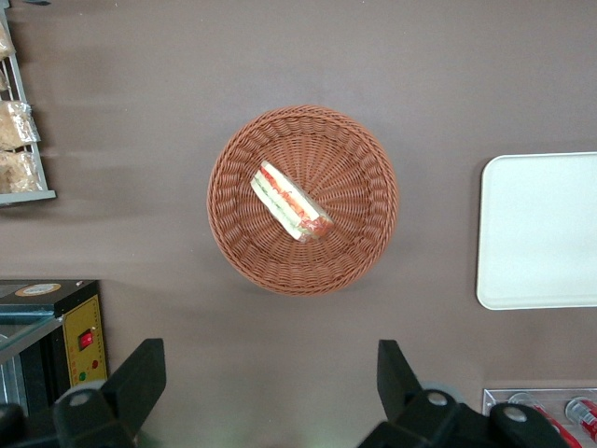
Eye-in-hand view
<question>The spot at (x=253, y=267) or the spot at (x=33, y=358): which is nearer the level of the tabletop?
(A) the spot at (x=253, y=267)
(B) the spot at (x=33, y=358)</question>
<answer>(A)</answer>
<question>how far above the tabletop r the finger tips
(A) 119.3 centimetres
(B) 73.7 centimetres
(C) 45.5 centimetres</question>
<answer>(C)</answer>
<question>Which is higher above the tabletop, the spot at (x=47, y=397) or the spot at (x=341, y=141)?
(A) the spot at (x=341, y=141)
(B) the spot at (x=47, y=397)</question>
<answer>(B)</answer>
